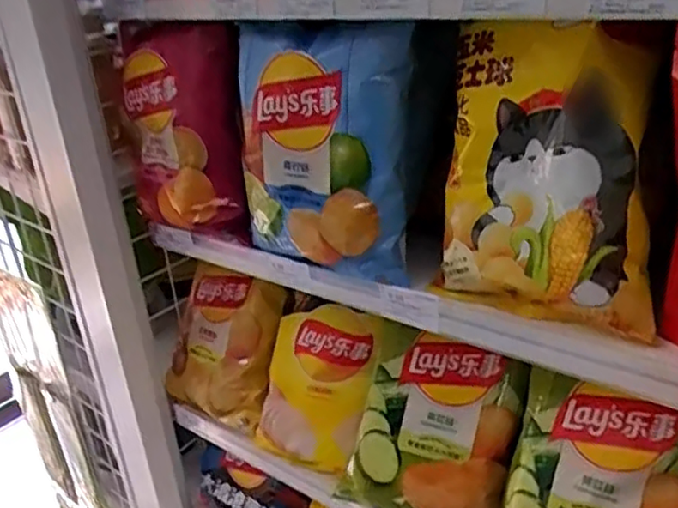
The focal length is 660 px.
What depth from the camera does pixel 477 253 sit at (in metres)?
0.464

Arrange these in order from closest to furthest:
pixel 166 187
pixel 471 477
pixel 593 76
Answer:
pixel 593 76
pixel 471 477
pixel 166 187

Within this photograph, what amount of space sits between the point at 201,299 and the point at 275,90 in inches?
13.18

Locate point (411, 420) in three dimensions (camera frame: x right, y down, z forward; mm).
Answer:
(63, 144, 573)

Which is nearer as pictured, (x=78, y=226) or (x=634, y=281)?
(x=634, y=281)

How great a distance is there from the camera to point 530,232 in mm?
435

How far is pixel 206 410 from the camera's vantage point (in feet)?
2.402

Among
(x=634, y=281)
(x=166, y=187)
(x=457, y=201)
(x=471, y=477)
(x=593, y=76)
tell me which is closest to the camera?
(x=593, y=76)

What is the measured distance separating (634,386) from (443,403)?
7.07 inches

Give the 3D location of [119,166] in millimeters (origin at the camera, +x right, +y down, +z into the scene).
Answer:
(-230, -91, 696)

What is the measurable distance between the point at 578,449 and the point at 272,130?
33.5 centimetres

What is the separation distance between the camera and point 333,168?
0.493 metres

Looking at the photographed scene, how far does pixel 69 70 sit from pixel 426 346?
0.403m

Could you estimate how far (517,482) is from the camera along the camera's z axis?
526mm

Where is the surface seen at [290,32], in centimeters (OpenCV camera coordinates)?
(-3.6, -16.3, 48.8)

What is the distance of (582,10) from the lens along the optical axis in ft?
1.128

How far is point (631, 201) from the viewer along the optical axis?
1.341 feet

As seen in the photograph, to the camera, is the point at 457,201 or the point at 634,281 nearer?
the point at 634,281

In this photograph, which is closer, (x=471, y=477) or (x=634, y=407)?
(x=634, y=407)

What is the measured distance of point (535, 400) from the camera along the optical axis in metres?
0.531

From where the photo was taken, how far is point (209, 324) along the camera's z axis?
0.746 metres

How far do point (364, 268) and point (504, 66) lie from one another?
18.2cm

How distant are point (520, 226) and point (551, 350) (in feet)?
0.301
